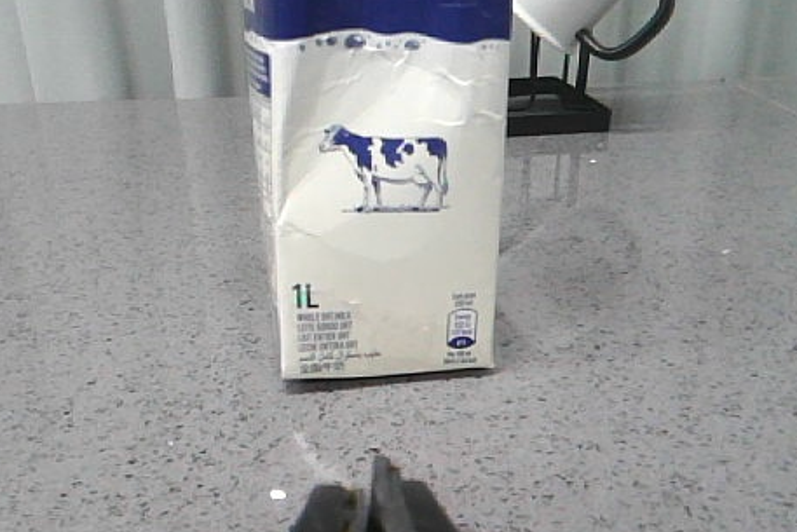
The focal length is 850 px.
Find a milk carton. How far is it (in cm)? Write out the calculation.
Pixel: (381, 58)
Edge pixels: (258, 170), (501, 170)
Size in pixels = 501 − 258 = 243 px
Actual size ≈ 7.4 cm
Depth = focal length × actual size ÷ size in pixels = 850 × 7.4 ÷ 243 = 25.9 cm
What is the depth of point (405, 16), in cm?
24.0
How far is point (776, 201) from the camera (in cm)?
44.9
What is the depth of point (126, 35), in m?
0.732
